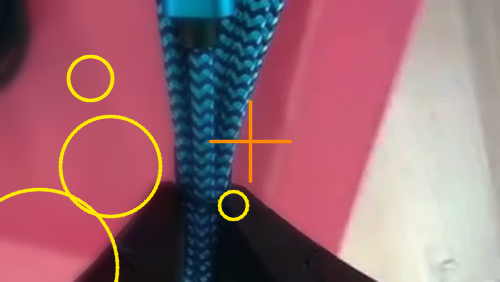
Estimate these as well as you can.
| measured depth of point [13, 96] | 17.1 cm |
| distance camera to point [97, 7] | 15.9 cm |
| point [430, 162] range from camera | 17.8 cm |
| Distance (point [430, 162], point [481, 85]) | 2.8 cm |
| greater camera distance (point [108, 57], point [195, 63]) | point [108, 57] |
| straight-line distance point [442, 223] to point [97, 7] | 13.6 cm |
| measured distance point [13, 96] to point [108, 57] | 4.0 cm |
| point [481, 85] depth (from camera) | 16.9 cm |
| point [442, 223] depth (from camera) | 18.6 cm |
